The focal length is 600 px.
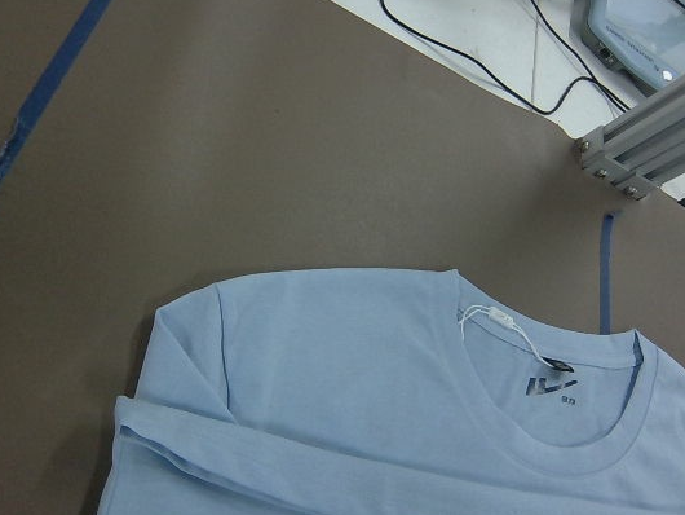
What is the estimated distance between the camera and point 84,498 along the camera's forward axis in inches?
10.01

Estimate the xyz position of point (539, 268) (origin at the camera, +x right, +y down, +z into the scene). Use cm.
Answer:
(14.1, 0.8, 43.8)

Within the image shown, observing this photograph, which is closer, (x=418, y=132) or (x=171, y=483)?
(x=171, y=483)

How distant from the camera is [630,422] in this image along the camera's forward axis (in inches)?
16.75

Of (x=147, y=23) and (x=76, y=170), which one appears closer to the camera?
(x=76, y=170)

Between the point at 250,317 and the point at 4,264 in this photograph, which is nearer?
the point at 4,264

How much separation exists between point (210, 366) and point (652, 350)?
13.43 inches

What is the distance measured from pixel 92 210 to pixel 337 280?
5.53 inches

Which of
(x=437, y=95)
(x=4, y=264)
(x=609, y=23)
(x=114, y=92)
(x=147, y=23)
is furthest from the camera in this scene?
(x=609, y=23)

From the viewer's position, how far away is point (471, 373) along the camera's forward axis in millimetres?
375

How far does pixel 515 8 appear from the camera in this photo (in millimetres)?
739

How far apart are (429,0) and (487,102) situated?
9.81 inches

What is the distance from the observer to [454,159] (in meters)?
0.437

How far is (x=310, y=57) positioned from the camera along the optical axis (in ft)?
1.337

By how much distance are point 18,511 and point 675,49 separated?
0.931 m

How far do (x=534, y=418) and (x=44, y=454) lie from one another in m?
0.282

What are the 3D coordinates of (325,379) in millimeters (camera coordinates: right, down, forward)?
(-10, 66, 328)

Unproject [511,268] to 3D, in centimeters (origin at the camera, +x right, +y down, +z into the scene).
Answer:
(11.7, 0.8, 42.5)

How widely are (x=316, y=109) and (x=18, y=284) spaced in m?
0.211

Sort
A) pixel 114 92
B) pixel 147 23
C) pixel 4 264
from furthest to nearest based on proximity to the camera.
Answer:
pixel 147 23, pixel 114 92, pixel 4 264

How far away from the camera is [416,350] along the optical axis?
363 mm

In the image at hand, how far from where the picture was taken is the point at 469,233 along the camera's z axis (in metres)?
0.418

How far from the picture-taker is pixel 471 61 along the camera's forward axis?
0.661 metres
